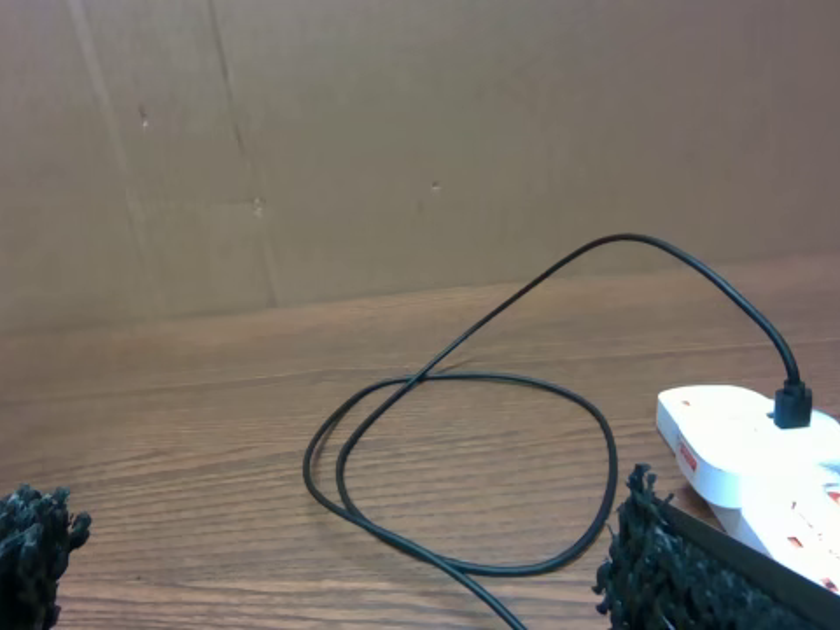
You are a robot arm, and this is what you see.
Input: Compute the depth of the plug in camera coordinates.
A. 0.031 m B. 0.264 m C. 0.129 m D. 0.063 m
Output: B.
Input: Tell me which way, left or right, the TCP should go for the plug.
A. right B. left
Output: A.
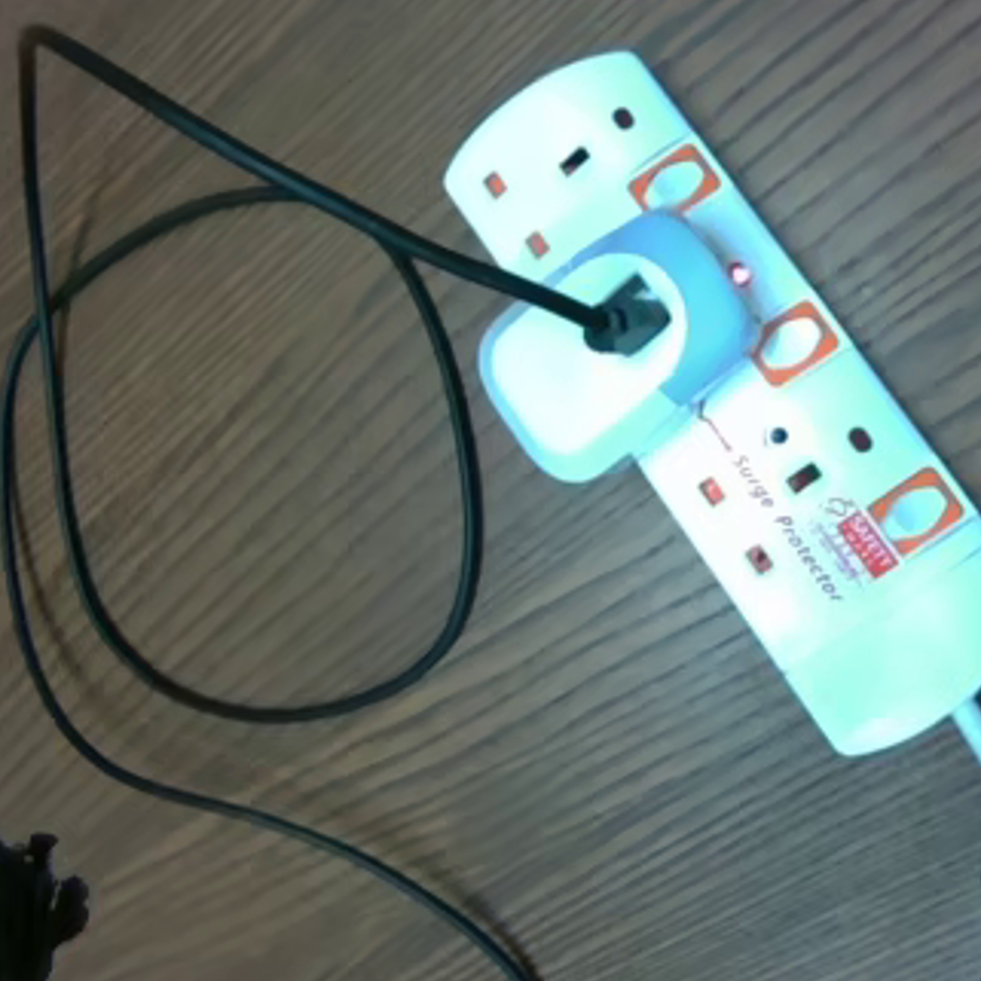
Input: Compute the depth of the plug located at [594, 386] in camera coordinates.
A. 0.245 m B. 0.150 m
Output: A.
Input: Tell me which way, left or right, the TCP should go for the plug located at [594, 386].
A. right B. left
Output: A.
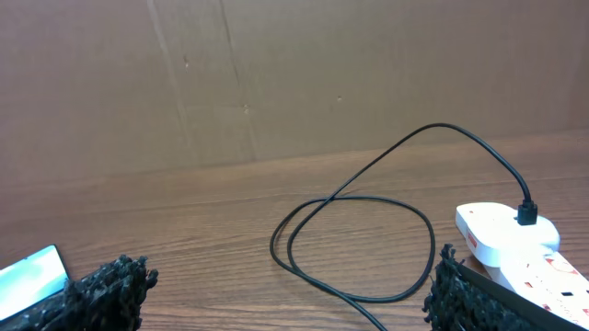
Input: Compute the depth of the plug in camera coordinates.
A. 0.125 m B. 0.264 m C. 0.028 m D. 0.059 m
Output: B.
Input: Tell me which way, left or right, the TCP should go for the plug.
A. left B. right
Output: B.
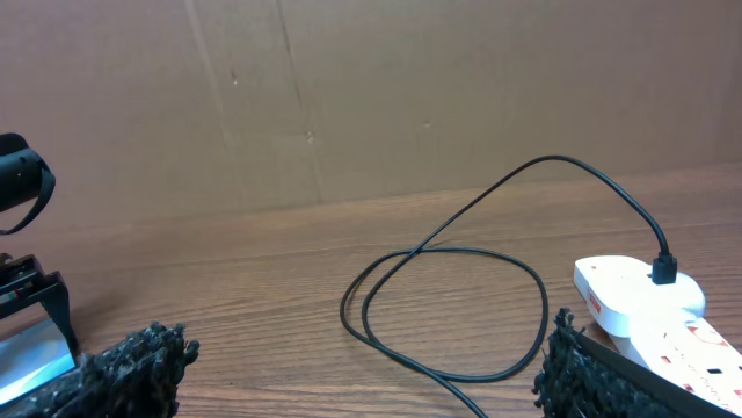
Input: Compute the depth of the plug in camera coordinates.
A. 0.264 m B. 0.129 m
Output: A.
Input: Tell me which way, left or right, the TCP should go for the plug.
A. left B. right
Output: B.
